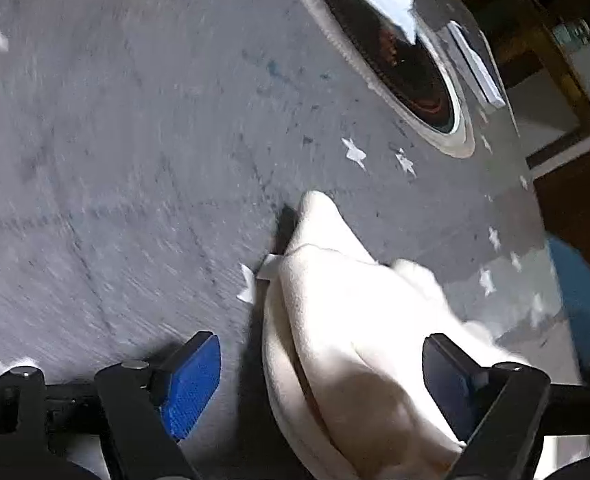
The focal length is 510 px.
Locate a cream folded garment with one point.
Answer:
[354,355]

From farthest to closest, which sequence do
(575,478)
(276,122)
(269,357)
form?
(276,122), (269,357), (575,478)

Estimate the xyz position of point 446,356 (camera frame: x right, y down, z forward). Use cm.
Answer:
(3.8, 2.9, 12.2)

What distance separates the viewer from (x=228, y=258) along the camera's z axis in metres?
0.208

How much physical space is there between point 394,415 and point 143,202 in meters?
0.121

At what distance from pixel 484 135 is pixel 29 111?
1.801ft

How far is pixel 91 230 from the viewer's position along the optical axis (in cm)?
16.6

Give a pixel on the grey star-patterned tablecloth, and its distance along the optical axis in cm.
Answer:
(45,149), 16.4 cm

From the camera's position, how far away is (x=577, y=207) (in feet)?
8.098

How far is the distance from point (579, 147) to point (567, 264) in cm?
141.8

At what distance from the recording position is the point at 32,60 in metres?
0.173

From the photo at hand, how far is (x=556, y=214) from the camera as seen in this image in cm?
251.3

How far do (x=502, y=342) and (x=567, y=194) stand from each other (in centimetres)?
245.0

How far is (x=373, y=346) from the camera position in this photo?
0.627 ft

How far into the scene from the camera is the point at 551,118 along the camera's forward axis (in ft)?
8.543

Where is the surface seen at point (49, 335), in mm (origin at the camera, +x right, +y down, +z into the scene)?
(-74, 29, 140)

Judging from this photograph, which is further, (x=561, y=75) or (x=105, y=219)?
(x=561, y=75)

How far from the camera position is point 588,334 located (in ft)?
4.324

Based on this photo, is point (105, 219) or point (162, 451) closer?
point (162, 451)
